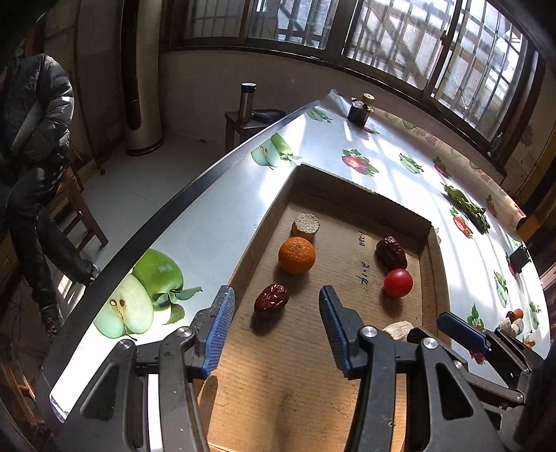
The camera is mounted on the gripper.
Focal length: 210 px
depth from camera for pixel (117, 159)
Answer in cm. About 138 cm
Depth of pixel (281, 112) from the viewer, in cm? About 116 cm
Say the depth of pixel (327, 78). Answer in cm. About 96 cm
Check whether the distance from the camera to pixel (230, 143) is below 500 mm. No
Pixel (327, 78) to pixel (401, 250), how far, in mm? About 1191 mm
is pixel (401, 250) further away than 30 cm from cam No
